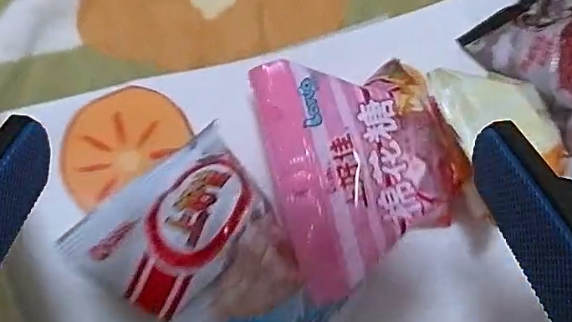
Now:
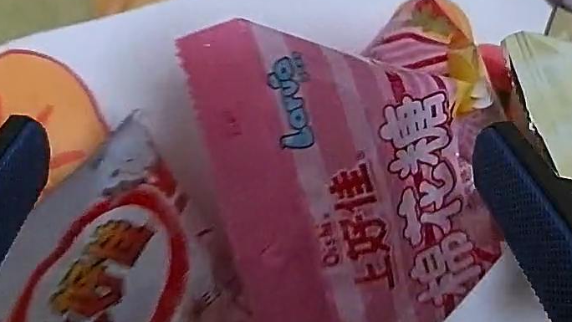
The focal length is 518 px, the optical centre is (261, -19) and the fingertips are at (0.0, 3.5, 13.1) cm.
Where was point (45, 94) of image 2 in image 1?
[152, 114]
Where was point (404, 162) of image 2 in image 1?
[370, 134]
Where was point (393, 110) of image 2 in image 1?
[364, 106]
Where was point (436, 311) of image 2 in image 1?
[394, 228]
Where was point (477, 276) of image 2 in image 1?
[419, 210]
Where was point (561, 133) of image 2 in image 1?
[463, 125]
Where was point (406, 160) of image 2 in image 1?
[371, 133]
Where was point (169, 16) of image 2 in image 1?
[227, 70]
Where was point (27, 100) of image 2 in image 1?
[140, 117]
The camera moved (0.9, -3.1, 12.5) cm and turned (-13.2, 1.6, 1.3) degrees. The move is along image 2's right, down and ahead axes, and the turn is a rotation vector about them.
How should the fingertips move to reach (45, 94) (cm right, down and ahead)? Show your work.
Same point in image 1: (152, 114)
Lens distortion: too large to triangulate
Depth ≈ 17.7 cm
Right of the camera ≈ -8.0 cm
Down from the camera ≈ 4.2 cm
Offset = (right, down, depth) - fingertips = (-8.0, 4.2, 17.7) - (0.0, 3.5, 13.1) = (-8.0, 0.7, 4.6) cm
If I closed now, would that point be between the fingertips? no
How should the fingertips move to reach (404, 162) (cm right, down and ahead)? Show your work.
Same point in image 1: (370, 134)
Lens distortion: noticeable, but triangulation still works here
Corrected for the turn = (370, 134) rotated by (13.2, -1.6, -1.3) degrees = (353, 8)
Disparity in y = 8 - 162 = -154 px
Pixels from centre = 8 - (-19) = 27 px
Depth = (focal length * move down - pixels from centre * move ahead) / disparity = (518 * (-3.1) - 27 * 12.5) / (-154) = (-1605.8 - 337.5) / (-154) = -1943.3 / (-154) = 12.6 cm
Right of the camera ≈ 3.8 cm
Down from the camera ≈ 4.8 cm
Offset = (right, down, depth) - fingertips = (3.8, 4.8, 12.6) - (0.0, 3.5, 13.1) = (3.8, 1.3, -0.5) cm
If I closed now, would that point be between the fingertips? maybe
